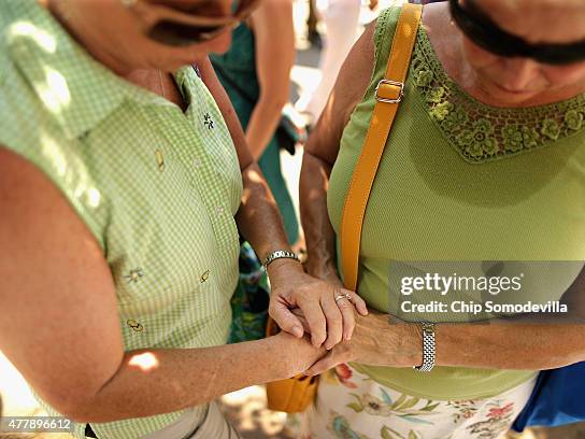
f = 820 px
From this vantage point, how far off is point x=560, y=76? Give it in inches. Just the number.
30.6
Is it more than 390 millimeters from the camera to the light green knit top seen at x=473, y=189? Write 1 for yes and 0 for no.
1
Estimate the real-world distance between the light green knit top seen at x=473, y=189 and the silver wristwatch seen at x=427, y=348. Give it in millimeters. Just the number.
186
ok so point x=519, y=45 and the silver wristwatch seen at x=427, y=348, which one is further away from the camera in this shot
silver wristwatch seen at x=427, y=348
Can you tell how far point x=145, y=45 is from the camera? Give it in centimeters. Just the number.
69.1
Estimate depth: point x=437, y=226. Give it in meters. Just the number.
0.888
